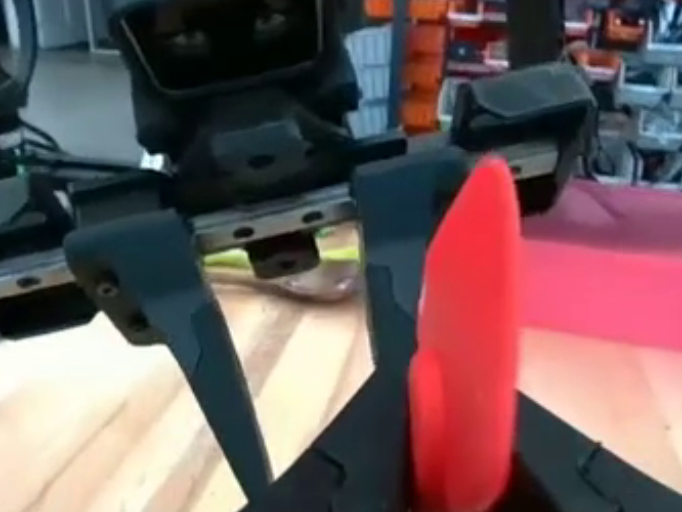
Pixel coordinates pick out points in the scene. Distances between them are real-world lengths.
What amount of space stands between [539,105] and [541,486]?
0.421ft

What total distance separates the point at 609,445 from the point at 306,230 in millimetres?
247

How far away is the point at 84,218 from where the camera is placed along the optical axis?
6.54 inches

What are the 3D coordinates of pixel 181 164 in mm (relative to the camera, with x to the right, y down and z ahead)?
(-41, -24, 175)

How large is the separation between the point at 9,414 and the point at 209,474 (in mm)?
127

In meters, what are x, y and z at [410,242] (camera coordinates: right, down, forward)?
(0.018, -0.003, 0.166)

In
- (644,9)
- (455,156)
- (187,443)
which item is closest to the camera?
(455,156)

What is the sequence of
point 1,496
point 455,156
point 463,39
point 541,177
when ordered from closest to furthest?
point 455,156, point 541,177, point 1,496, point 463,39

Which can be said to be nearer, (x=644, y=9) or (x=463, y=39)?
(x=644, y=9)

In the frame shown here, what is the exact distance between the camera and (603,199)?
58.4 cm

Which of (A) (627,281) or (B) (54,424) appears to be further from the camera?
(A) (627,281)

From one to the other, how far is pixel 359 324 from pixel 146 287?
1.057 feet

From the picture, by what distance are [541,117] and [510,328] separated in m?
0.121

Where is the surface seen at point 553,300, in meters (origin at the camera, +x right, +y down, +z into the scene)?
(0.148, 0.031, 0.453)

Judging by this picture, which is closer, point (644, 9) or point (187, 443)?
point (187, 443)

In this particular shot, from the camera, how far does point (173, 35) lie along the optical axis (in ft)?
0.488

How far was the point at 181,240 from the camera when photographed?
0.162 metres

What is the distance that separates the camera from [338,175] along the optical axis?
183 millimetres

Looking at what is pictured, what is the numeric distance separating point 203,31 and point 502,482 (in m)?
0.120

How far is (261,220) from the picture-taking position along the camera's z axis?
0.602ft

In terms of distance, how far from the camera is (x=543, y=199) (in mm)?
210

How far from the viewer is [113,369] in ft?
1.347

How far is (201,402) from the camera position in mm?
155
